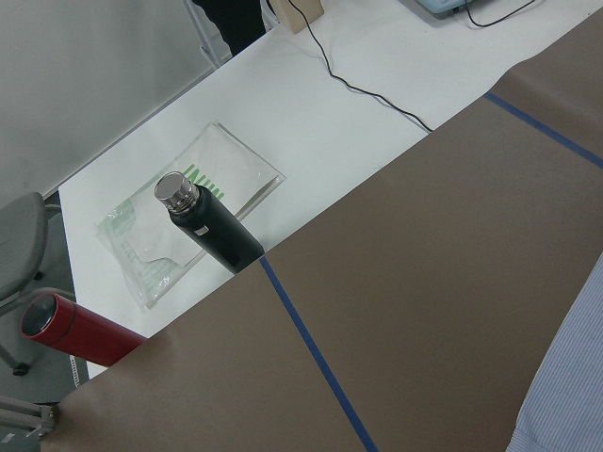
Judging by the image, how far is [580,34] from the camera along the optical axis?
61.9cm

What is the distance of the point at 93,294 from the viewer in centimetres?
88.0

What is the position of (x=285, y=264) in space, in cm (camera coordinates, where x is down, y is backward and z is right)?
(5.0, -60.9, -2.2)

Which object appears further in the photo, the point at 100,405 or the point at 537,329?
the point at 100,405

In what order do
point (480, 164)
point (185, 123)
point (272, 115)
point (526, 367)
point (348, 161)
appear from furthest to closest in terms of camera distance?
point (185, 123) → point (272, 115) → point (348, 161) → point (480, 164) → point (526, 367)

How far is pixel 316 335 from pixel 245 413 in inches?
4.87

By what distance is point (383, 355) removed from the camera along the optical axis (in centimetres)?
49.2

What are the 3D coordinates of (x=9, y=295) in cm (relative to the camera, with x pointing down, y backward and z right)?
(23.4, -152.9, -102.3)

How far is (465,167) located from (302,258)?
0.249 metres

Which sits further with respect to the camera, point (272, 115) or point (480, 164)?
point (272, 115)

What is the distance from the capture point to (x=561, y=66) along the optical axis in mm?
603

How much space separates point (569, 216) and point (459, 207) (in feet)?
0.393

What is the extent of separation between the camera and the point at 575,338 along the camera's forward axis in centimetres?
42.6

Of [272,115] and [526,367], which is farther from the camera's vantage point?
[272,115]

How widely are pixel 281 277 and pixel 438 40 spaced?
60.9cm

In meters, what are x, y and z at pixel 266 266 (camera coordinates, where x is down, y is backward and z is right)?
(0.054, -0.621, -0.051)

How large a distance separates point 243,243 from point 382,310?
263 millimetres

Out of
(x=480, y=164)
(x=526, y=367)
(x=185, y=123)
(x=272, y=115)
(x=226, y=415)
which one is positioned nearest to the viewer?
(x=526, y=367)

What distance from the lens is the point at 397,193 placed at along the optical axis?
599 mm

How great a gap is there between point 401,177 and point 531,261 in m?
0.202

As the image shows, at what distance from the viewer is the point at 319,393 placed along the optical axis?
49.8 cm

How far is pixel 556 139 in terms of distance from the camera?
1.800ft

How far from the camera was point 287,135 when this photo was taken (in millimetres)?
912
